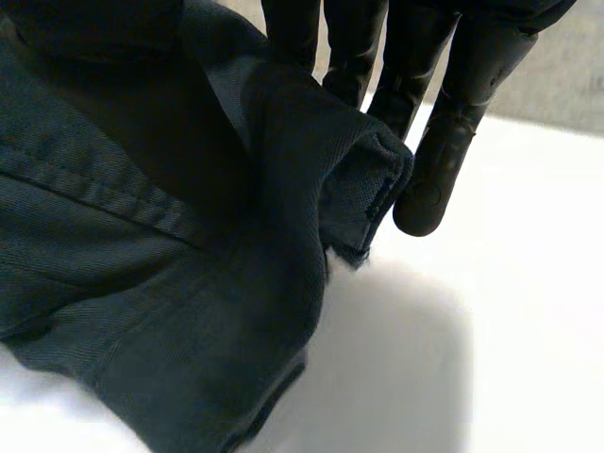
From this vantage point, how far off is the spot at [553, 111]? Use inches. 23.4
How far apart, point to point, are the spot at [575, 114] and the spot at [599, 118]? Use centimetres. 3.2
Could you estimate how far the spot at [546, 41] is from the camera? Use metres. 0.567
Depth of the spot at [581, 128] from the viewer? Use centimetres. 58.3
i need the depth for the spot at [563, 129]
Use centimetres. 59.4
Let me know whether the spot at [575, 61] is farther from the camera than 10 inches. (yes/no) yes
